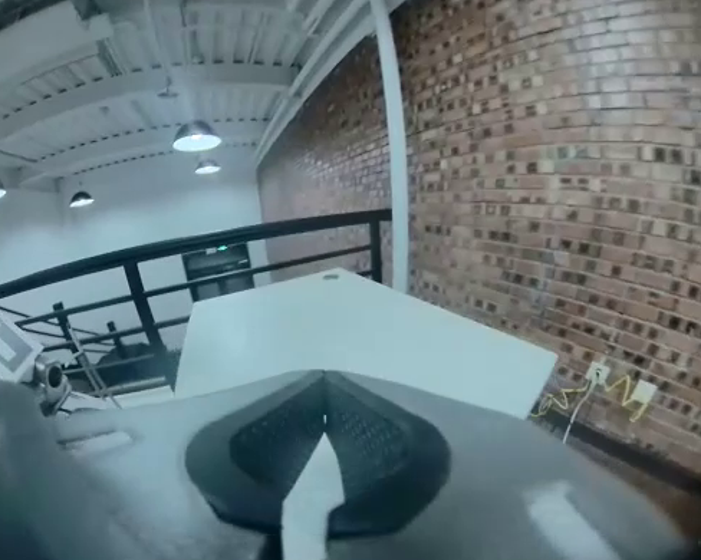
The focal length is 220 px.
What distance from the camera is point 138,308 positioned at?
2.465 feet

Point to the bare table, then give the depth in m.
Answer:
(354,322), 0.525 m

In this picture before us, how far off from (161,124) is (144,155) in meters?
1.699

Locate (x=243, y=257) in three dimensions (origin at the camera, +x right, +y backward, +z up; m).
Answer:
(-2.965, -5.547, 0.592)

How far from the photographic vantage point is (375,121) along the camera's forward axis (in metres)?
1.333

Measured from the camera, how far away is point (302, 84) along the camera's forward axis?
73.89 inches

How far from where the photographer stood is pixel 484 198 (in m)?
0.925

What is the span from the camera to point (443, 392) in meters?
0.310

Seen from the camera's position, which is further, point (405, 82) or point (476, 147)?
point (405, 82)

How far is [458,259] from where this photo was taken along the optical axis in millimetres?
1140

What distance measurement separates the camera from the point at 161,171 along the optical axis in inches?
141.69

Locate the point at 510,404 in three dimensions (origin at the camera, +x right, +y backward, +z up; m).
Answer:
(0.236, -0.263, -0.184)

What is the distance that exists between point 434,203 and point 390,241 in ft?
1.554

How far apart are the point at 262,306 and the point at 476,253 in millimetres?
1027

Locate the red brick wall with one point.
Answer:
(556, 151)

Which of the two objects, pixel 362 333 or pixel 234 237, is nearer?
pixel 362 333

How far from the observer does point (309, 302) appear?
2.079 ft

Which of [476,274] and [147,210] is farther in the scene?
[147,210]

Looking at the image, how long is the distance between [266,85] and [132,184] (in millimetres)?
4248
